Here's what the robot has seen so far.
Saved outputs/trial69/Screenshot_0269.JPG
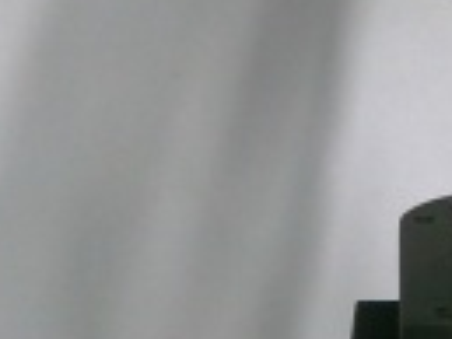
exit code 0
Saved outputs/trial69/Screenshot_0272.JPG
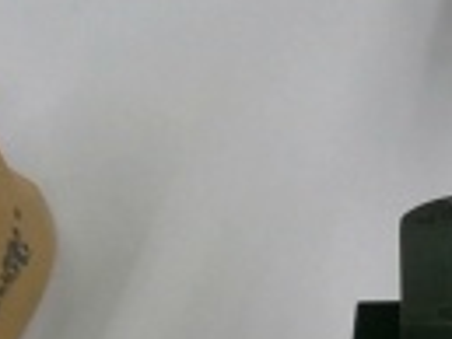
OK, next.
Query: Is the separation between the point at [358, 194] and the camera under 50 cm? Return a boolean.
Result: true
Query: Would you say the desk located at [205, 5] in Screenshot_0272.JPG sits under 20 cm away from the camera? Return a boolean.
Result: false
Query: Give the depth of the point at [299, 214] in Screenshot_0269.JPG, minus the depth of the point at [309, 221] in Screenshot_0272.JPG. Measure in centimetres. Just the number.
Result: -9.4
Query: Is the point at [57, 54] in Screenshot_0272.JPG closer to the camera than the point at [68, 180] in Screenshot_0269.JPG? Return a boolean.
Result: false
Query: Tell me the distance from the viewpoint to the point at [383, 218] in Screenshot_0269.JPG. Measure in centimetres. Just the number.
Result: 18.7
